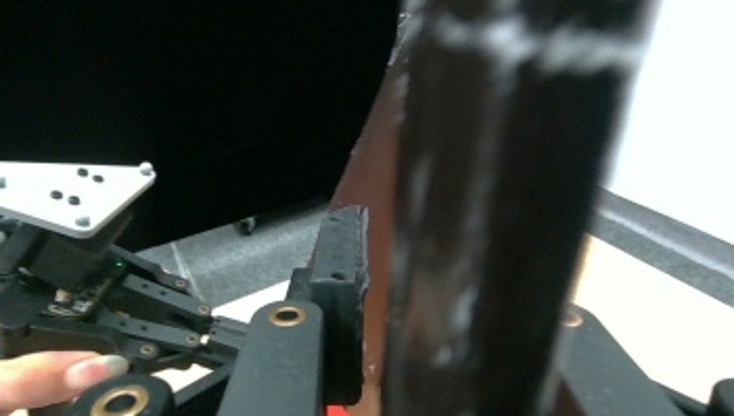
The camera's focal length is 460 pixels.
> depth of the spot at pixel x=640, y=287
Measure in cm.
43.3
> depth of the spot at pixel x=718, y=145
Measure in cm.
128.0
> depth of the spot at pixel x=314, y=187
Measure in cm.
160.0
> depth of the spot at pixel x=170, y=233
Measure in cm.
136.2
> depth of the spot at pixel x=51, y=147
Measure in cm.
106.5
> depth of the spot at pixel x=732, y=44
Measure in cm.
118.2
